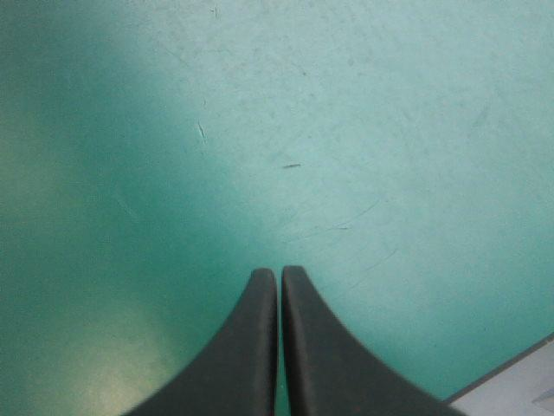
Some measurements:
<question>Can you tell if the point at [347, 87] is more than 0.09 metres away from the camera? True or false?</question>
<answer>true</answer>
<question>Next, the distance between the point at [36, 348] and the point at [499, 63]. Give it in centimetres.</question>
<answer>25.6 centimetres</answer>
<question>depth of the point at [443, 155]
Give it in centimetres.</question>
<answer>20.5 centimetres</answer>
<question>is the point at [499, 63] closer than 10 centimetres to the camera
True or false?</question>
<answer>false</answer>
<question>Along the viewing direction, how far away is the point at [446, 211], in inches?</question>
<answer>7.9 inches</answer>
